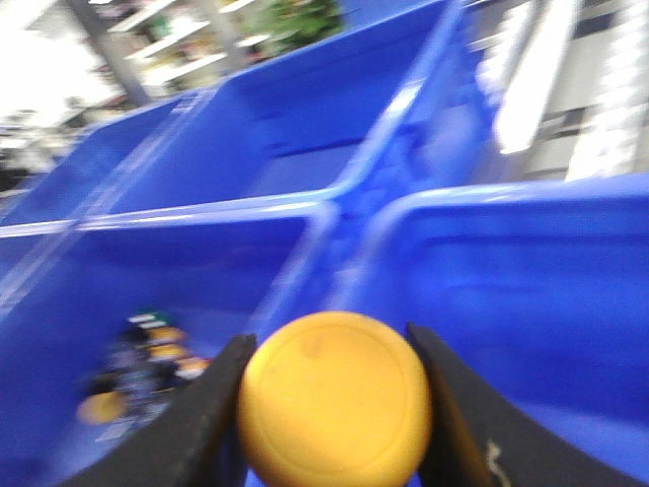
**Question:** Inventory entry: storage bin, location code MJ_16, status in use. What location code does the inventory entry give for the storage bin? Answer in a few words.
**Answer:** Location code MJ_16

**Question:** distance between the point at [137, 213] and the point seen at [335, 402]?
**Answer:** around 50 cm

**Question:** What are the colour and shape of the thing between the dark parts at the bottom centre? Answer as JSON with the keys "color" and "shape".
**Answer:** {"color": "orange", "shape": "round"}

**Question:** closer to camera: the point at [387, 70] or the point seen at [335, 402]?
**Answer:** the point seen at [335, 402]

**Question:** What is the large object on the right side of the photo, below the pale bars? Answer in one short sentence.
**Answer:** It is an open storage bin.

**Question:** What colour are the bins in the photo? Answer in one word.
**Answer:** Blue

